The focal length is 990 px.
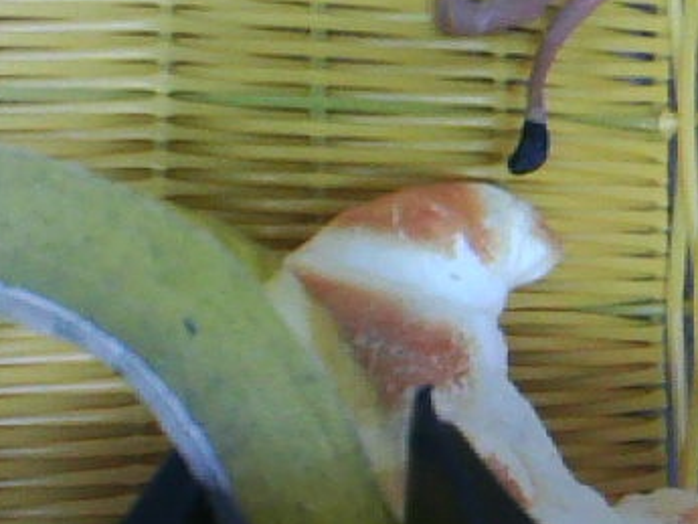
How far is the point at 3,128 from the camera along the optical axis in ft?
0.616

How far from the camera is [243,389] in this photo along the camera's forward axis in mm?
95

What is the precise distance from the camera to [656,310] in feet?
0.709

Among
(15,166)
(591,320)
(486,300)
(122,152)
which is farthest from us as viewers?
(591,320)

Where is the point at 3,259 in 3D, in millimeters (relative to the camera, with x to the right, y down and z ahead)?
(-33, 0, 93)

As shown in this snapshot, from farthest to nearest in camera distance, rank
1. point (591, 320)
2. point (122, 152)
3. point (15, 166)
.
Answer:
point (591, 320) > point (122, 152) > point (15, 166)

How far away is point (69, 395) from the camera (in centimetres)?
18.7

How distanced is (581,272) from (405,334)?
0.067m

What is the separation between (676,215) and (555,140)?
0.100 feet

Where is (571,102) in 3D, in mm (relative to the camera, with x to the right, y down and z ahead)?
(48, -35, 217)

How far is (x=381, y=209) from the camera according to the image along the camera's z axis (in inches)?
6.83

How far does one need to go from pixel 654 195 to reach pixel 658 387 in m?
0.041

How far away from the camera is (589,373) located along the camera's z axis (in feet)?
0.696

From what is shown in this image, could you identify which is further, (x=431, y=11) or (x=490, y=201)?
(x=431, y=11)

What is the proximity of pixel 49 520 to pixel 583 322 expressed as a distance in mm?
114

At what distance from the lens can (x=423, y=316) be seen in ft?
0.529

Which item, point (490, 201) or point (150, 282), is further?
point (490, 201)

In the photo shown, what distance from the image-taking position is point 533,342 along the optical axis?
0.208m

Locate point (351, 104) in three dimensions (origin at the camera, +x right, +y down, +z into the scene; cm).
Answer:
(0.0, -3.2, 20.3)

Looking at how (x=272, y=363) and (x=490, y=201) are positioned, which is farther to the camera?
(x=490, y=201)

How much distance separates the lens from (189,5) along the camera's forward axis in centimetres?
19.7

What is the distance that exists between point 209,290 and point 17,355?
0.105 meters

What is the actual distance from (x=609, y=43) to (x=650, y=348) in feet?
0.218
